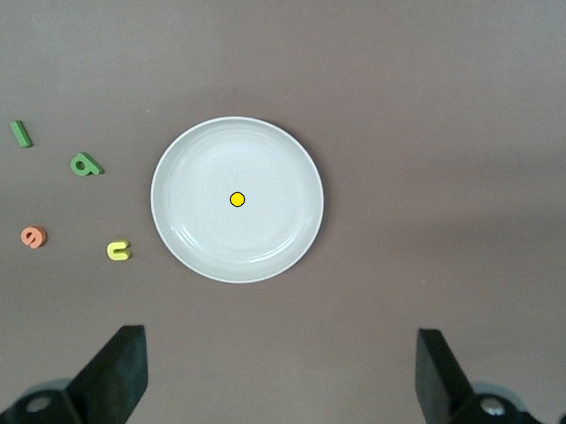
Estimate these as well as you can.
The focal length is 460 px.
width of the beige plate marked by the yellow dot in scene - 0.20 metres
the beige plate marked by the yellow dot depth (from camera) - 0.55 metres
